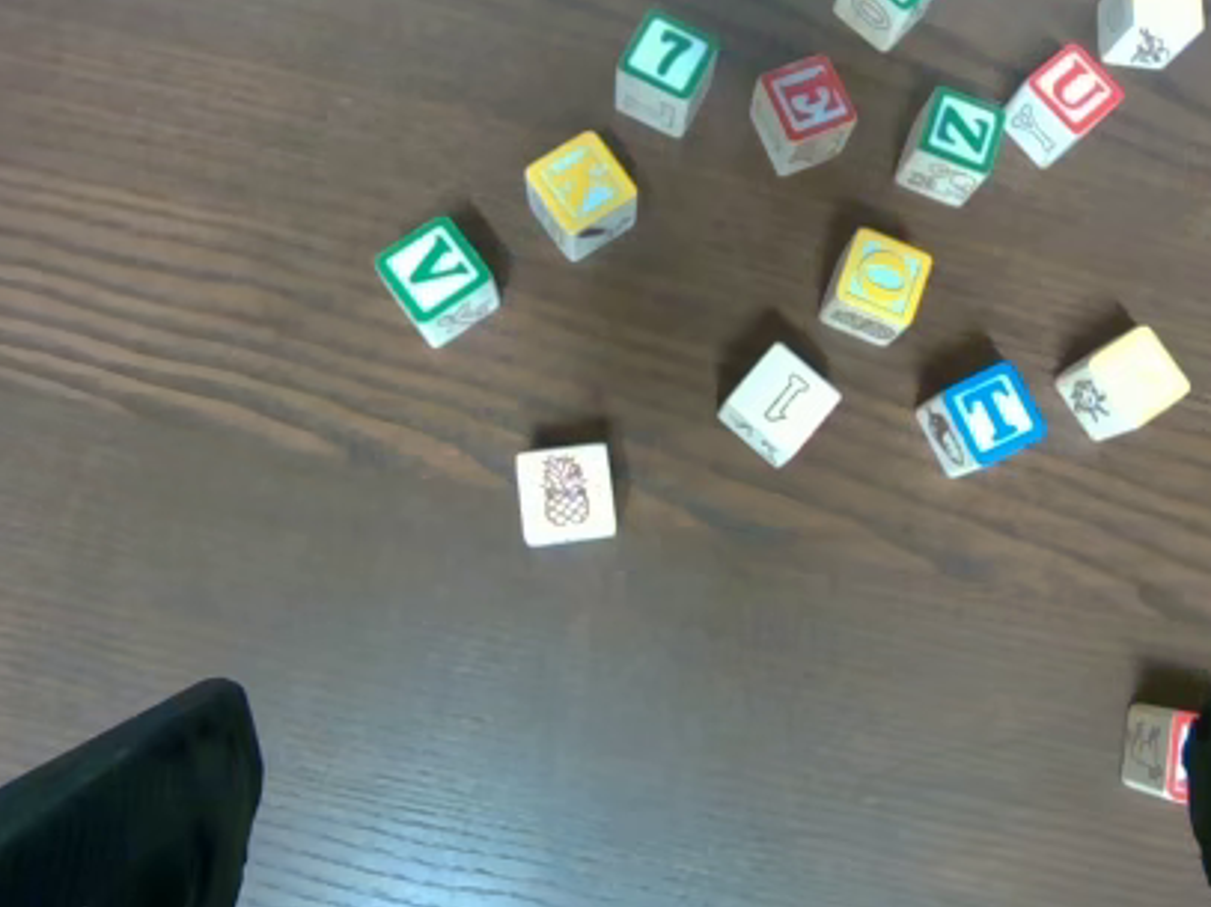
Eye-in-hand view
Is the cube seen at (441, 281) more than 1 centimetre in width?
A: No
B: Yes
-> B
Imagine sliding the block seen at (578, 185) to where the cube seen at (441, 281) is: how far left/right, up/down and forward/back does it go, by the camera's axes?
A: left 4.5 centimetres, up 3.6 centimetres, back 1.3 centimetres
B: left 4.5 centimetres, down 3.6 centimetres, back 1.3 centimetres
C: right 4.5 centimetres, down 3.6 centimetres, back 1.3 centimetres
D: right 4.5 centimetres, up 3.6 centimetres, back 1.3 centimetres
-> B
